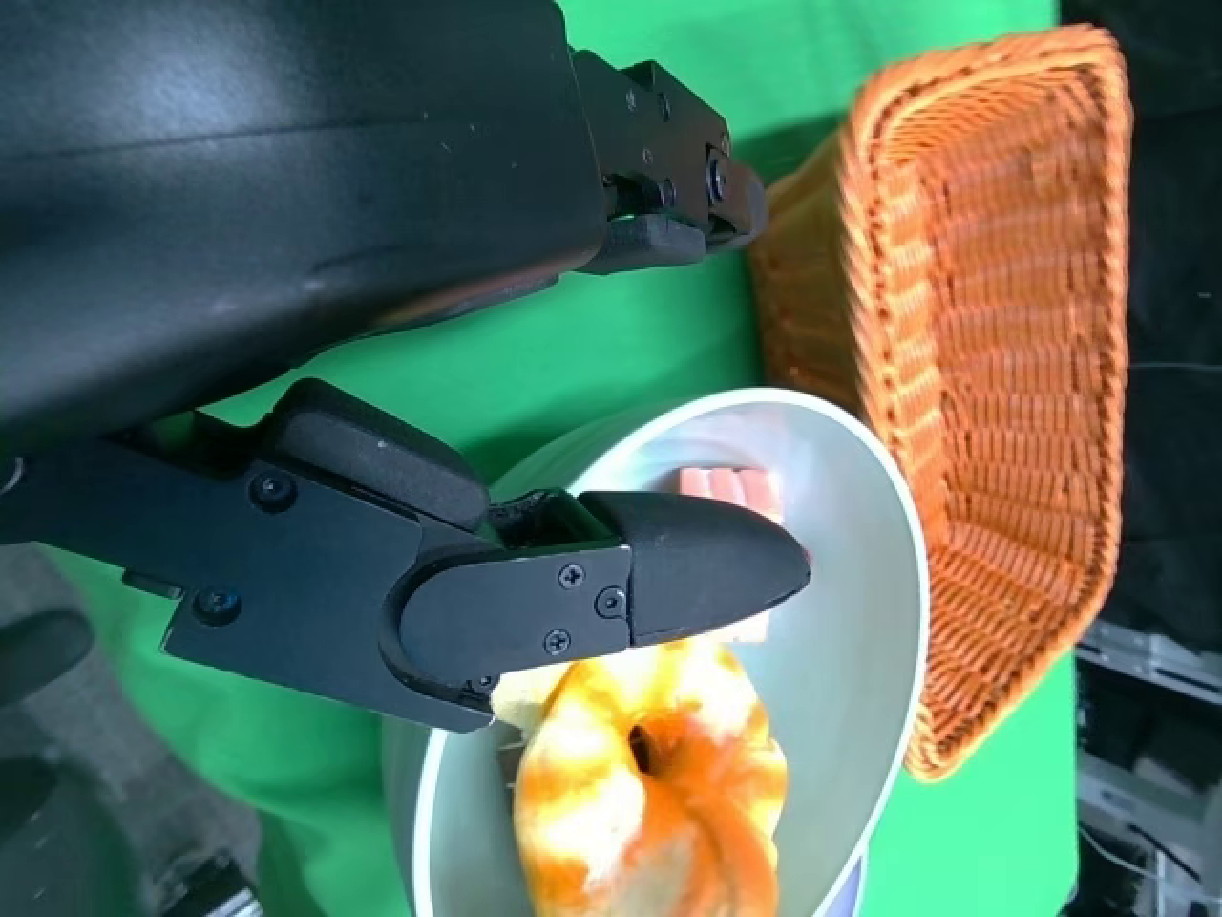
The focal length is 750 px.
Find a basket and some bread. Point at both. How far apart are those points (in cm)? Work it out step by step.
Basket: at (993, 344), depth: about 38.2 cm
Bread: at (650, 812), depth: about 21.4 cm
Difference in the image plane: about 24.3 cm
Depth difference = 38.2 - 21.4 = 16.8 cm
Distance = sqrt(difference in the image plane^2 + depth difference^2) = sqrt(24.3^2 + 16.8^2) = 29.5 cm
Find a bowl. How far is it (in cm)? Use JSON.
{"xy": [869, 575], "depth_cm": 26.7}
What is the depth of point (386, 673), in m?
0.091
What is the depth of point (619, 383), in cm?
28.9
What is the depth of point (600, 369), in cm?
28.4
